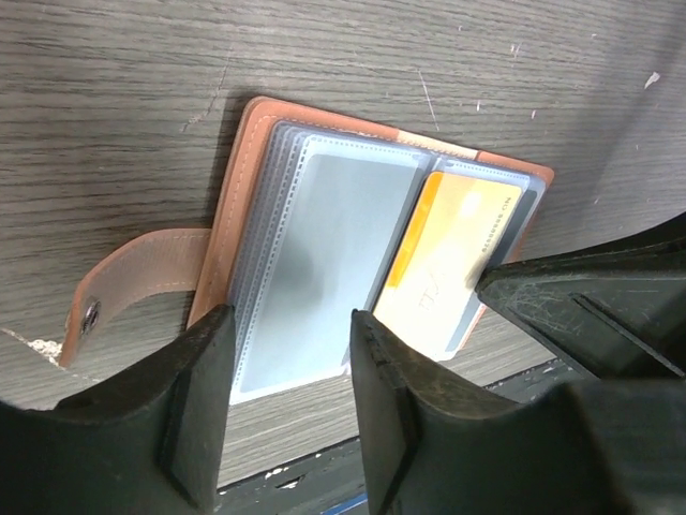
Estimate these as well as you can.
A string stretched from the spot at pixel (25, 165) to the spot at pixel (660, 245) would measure 0.223 meters.
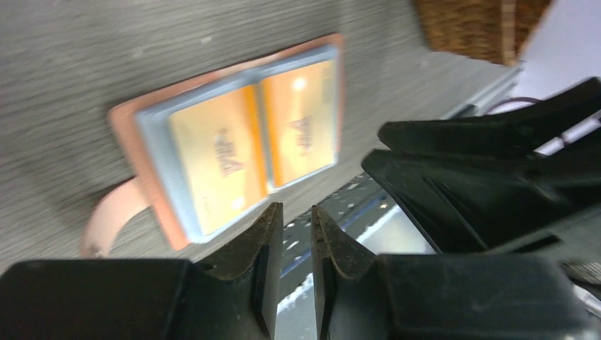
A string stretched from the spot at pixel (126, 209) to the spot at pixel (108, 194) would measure 0.012 meters.
